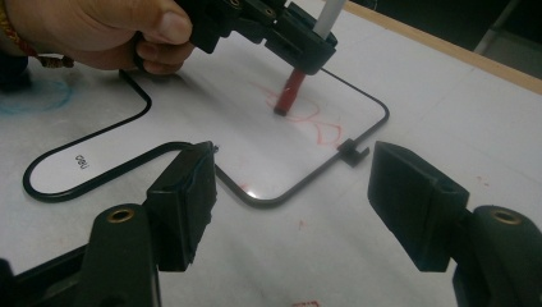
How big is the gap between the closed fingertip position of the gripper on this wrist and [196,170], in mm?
44

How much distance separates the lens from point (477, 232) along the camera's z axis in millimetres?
62

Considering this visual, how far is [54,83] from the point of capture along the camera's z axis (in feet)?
0.759

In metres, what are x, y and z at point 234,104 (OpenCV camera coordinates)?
(-0.030, -0.040, 0.229)

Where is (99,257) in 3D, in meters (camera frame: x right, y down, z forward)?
(-0.034, 0.021, 0.055)

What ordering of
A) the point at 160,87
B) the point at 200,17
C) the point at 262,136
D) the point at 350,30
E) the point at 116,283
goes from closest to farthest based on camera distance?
the point at 116,283
the point at 200,17
the point at 262,136
the point at 160,87
the point at 350,30

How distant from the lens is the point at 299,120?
22.3cm

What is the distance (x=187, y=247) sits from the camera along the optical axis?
0.075 metres

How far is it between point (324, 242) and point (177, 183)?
0.111 metres

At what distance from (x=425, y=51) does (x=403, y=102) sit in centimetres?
13.1

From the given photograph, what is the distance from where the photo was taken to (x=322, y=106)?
0.238m

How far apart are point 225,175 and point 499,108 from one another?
0.279 meters

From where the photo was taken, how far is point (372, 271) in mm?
150

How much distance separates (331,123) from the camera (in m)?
0.224

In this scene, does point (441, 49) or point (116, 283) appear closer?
point (116, 283)

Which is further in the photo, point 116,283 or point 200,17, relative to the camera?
point 200,17

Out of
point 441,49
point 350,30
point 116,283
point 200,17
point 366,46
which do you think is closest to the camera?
point 116,283

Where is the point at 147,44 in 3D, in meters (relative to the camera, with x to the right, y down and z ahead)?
(-0.085, -0.076, 0.192)

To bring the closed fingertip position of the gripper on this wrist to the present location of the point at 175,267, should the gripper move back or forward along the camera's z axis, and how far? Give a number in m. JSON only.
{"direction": "back", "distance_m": 0.038}

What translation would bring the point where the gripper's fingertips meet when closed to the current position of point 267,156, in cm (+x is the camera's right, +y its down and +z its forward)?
(-1.1, -0.4, 8.1)

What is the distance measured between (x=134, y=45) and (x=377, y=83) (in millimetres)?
222

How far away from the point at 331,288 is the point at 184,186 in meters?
0.106

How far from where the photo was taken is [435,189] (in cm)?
7.1

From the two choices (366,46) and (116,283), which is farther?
(366,46)

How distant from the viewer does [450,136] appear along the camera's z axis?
23.6cm

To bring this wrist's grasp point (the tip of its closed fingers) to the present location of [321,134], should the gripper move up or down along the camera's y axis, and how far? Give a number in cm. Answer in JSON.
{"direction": "up", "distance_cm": 2.1}

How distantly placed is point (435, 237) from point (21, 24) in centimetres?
25.4
